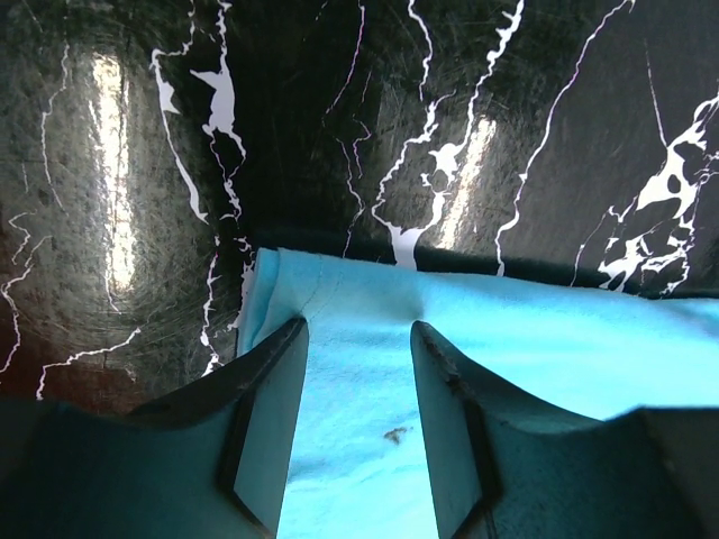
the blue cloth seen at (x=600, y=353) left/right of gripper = Right
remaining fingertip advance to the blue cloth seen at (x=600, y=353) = 0.012m
